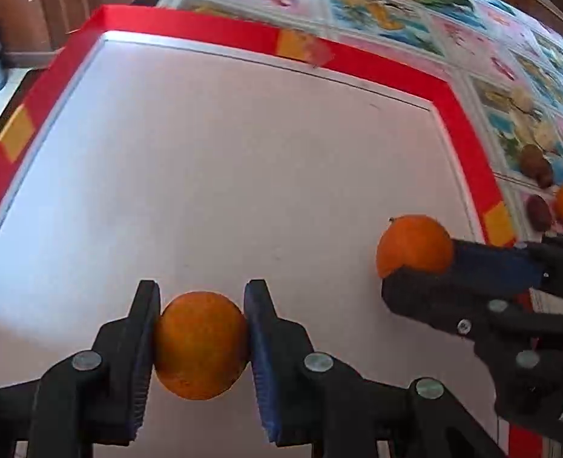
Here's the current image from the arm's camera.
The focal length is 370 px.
### Which is at less depth: the tray seen at column 180, row 24 or pixel column 50, row 308?
Pixel column 50, row 308

### Which is at less depth: pixel column 192, row 375 or pixel column 117, row 296?
Pixel column 192, row 375

### Which is at less depth: pixel column 117, row 369 or pixel column 92, row 240?
Pixel column 117, row 369

### Which is at less depth: pixel column 246, row 88 or pixel column 325, row 337?
Pixel column 325, row 337

### Tell me how far it is between pixel column 246, row 88 and the tray seen at column 180, row 24. Measure in cm.
7 centimetres

### How far is pixel column 325, row 337 from pixel column 192, row 375 (cm)?
7 centimetres

### What's the 3D distance pixel column 92, row 240 to pixel column 117, row 369 (cm)?
8 centimetres

### Any idea how far pixel column 50, row 308 is from pixel column 117, row 296 (cm)?
3 centimetres

